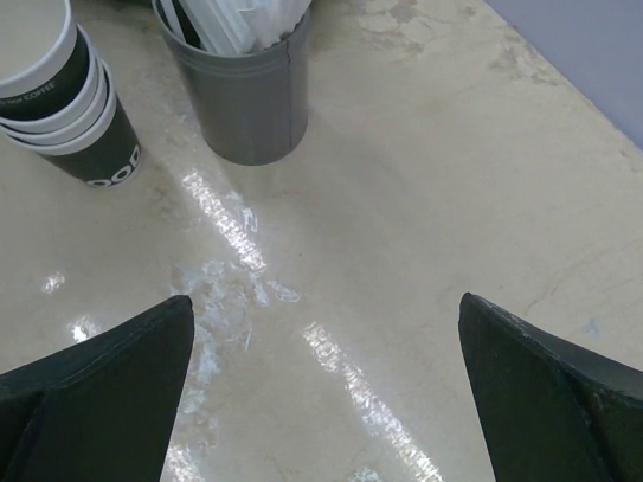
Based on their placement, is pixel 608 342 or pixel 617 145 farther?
pixel 617 145

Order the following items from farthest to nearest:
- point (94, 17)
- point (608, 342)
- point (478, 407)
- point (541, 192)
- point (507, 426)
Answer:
1. point (94, 17)
2. point (541, 192)
3. point (608, 342)
4. point (478, 407)
5. point (507, 426)

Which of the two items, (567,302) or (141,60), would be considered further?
(141,60)

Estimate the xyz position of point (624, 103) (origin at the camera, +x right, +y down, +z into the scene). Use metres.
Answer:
(0.303, -0.137, 0.457)

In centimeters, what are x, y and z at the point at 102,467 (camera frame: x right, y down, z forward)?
(-4.2, 4.4, 8.9)

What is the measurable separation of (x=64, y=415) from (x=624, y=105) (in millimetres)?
541

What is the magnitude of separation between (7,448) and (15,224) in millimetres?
431

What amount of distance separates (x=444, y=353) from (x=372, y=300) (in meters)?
0.078

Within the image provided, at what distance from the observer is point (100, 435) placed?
0.089m

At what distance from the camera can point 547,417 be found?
0.290ft

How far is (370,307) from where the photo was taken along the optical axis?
0.413m

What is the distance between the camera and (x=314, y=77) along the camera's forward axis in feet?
1.572

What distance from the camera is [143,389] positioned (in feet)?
0.357

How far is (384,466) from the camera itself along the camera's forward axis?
37.6 centimetres

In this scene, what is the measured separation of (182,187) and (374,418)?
27.0cm

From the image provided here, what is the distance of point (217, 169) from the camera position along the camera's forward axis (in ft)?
1.463

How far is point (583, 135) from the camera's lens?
47.1 cm

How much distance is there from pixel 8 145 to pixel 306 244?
0.981 feet

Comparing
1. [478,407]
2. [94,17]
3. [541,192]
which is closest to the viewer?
[478,407]

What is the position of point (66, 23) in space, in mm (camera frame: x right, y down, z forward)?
(-150, -128, 276)

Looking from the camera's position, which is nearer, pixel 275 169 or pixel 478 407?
pixel 478 407

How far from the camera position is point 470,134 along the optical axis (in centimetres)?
46.7

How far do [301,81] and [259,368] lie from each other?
24.0 centimetres
